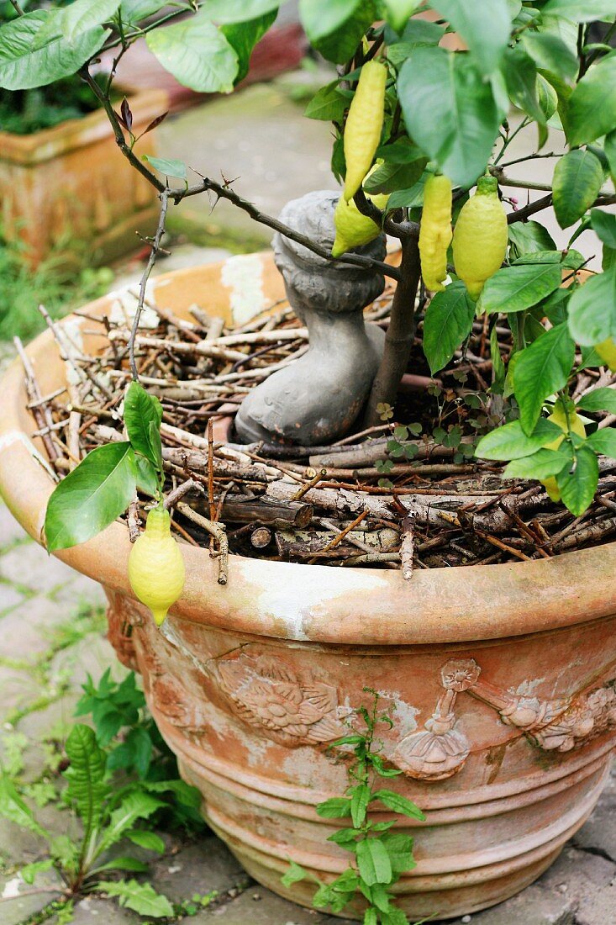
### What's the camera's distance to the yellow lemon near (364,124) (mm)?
I'd say 1070 mm.

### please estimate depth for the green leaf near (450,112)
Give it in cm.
99.9 cm from the camera.

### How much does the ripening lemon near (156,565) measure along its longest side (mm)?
Around 94 mm long.

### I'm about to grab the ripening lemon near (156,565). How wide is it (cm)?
The ripening lemon near (156,565): about 4.3 cm.

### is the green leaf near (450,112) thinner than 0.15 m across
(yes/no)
Yes

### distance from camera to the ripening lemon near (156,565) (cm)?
It's roughly 116.1 cm from the lens.

